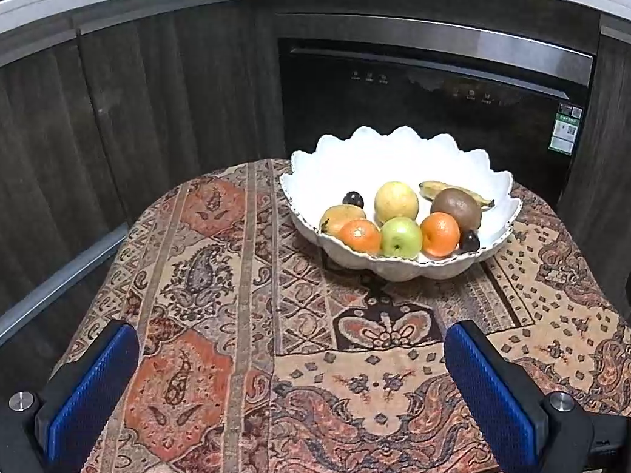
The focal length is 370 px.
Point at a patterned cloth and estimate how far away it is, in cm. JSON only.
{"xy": [332, 387], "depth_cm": 28.4}
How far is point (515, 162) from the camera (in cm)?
56.2
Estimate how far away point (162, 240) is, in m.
0.46
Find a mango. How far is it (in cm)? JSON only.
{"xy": [340, 218], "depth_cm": 39.9}
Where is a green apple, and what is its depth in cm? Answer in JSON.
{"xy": [400, 237], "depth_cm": 36.9}
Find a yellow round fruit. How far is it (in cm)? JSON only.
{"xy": [396, 201], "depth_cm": 40.8}
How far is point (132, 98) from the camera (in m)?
0.51
